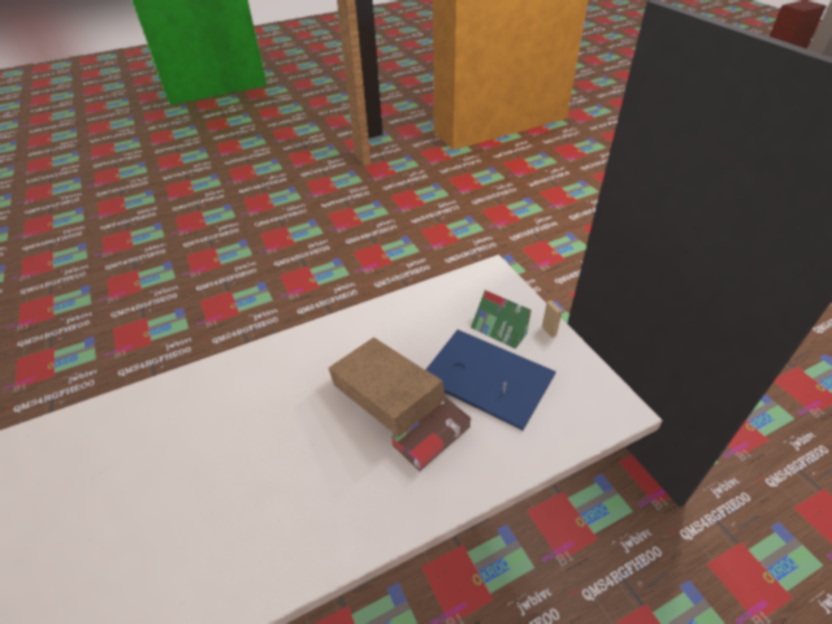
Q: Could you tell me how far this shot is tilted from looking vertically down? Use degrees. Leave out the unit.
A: 45
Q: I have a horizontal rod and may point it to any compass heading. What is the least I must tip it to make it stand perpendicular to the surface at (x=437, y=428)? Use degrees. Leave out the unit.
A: 90
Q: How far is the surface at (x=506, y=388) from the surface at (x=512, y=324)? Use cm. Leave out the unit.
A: 14.2
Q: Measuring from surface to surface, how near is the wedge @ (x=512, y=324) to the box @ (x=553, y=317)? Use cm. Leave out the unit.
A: 3.7
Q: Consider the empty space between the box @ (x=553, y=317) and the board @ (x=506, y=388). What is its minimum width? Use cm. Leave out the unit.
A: 8.3
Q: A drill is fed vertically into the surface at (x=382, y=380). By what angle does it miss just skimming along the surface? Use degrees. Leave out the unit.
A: 80
